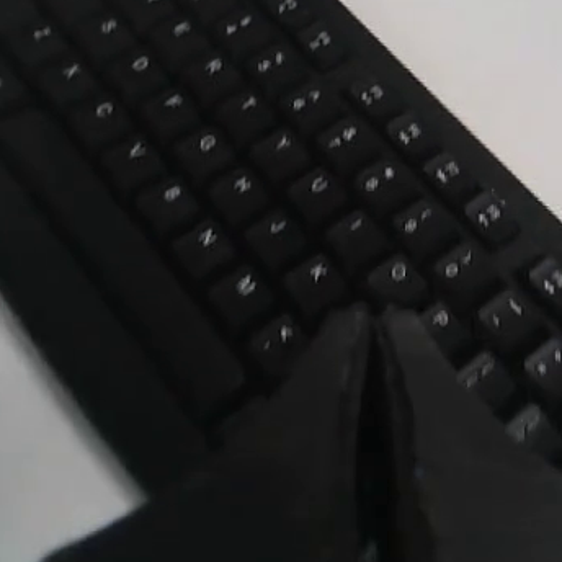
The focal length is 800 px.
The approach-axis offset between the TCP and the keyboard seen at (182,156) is 13.6 centimetres.
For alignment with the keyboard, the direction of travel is left.
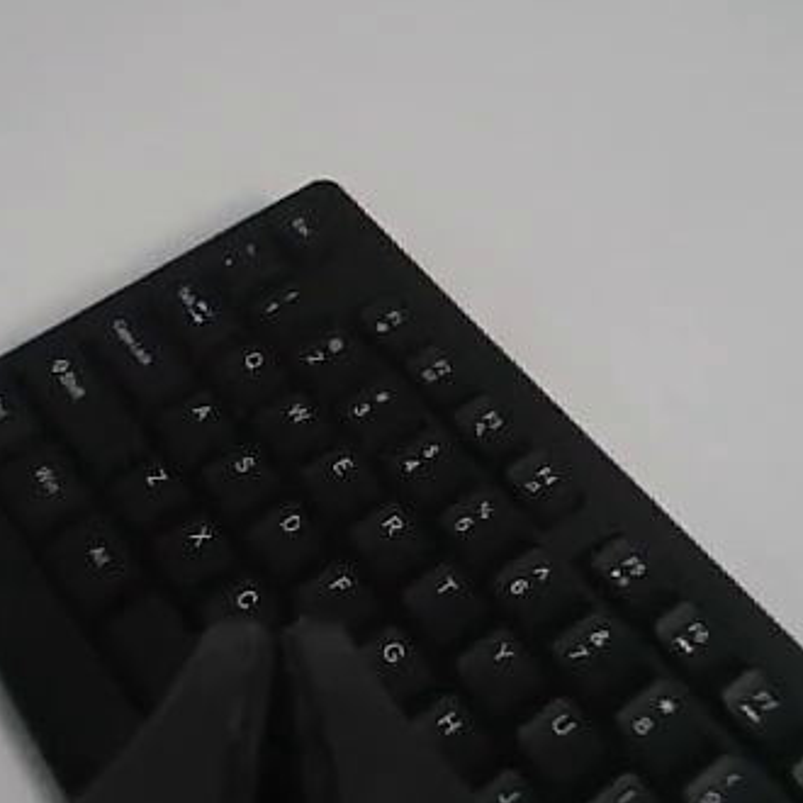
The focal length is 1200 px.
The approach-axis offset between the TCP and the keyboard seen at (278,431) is 17.3 centimetres.
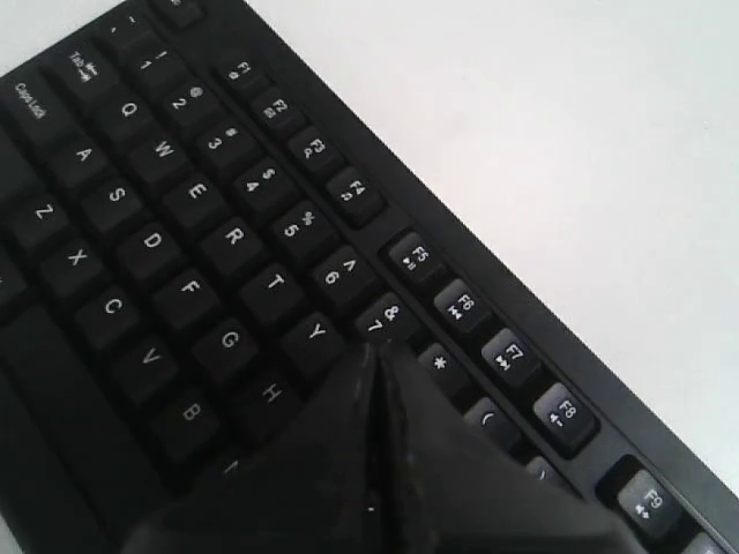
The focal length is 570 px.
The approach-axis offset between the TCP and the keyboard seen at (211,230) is 6.1 centimetres.
